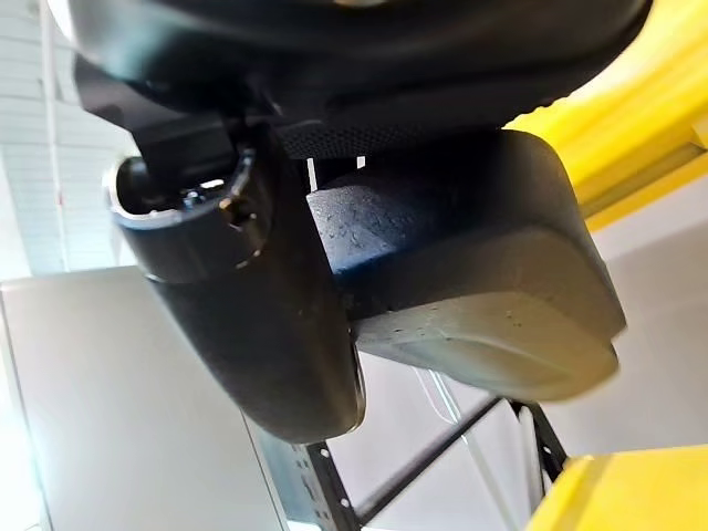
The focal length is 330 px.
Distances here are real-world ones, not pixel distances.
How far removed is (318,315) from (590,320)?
0.088 meters

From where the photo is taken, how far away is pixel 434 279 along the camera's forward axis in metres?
0.079

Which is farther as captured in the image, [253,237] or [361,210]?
[361,210]

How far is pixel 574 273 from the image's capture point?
0.296ft

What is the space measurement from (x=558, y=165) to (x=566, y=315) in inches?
1.69

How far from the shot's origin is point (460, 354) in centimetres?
10.4

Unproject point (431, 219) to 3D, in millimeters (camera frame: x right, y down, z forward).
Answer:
(19, -13, 79)

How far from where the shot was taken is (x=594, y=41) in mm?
49

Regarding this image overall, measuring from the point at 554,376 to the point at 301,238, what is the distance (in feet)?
0.389

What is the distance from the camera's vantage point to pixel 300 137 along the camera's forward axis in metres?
0.062

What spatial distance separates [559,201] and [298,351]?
0.243ft

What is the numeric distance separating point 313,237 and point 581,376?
0.128 m

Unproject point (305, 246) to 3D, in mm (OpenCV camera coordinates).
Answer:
(-9, -5, 65)

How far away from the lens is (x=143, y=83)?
0.050m

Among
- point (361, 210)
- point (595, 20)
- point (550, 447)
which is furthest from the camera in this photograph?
point (550, 447)

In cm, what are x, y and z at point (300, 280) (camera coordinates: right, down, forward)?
(-1.0, 0.1, 6.3)

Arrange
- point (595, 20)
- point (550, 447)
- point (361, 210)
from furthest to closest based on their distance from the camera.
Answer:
point (550, 447), point (361, 210), point (595, 20)

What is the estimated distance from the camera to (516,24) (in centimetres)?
4.5

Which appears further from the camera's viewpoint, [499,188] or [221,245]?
[499,188]

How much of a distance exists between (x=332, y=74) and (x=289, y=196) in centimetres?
2.1

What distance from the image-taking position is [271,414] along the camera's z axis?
3.01 inches

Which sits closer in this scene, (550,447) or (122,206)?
(122,206)

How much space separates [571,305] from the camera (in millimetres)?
96
